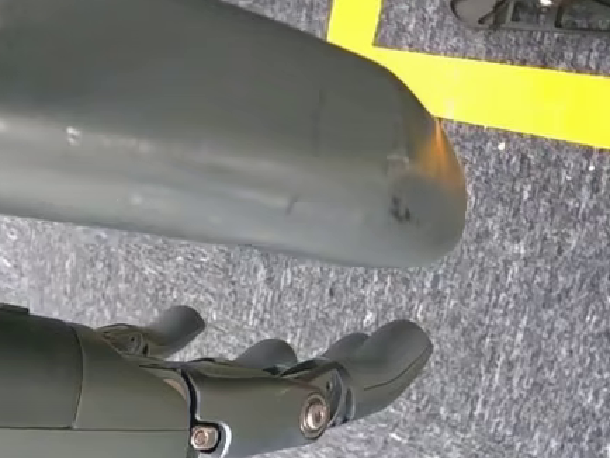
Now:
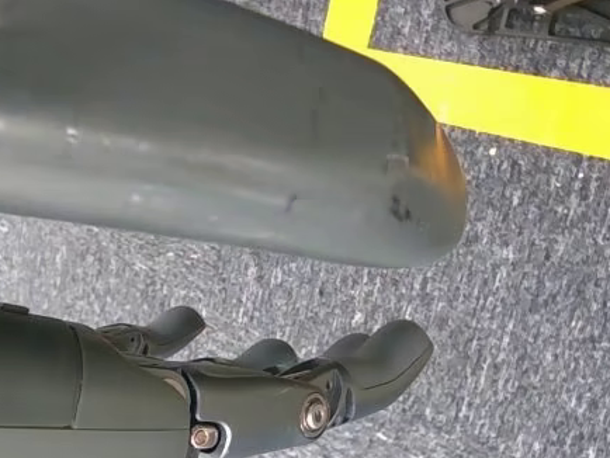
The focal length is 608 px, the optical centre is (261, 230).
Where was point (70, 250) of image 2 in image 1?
[80, 257]
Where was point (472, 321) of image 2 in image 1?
[485, 317]
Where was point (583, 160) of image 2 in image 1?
[594, 153]
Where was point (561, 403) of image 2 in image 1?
[577, 400]
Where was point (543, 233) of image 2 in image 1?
[554, 228]
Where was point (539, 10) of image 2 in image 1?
[544, 2]
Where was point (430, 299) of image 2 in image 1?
[442, 297]
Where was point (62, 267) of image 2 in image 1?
[72, 274]
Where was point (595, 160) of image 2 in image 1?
[605, 152]
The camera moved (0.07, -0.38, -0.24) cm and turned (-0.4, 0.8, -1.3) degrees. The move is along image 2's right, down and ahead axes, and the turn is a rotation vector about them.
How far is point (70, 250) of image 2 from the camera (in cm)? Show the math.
Same point in image 1: (80, 257)
Lens distortion: small
Without the rotation = (80, 257) rotated by (0.4, -0.8, 1.3) degrees = (70, 249)
Shift in y = 249 − 250 = -1 px, too small to triangulate
Estimated depth ≈ 100.4 cm
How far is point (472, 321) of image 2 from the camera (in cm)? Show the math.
Same point in image 1: (485, 317)
Lens distortion: small
Without the rotation = (485, 317) rotated by (0.4, -0.8, 1.3) degrees = (473, 317)
Shift in y = 317 − 321 = -4 px, too small to triangulate
Estimated depth ≈ 62.1 cm
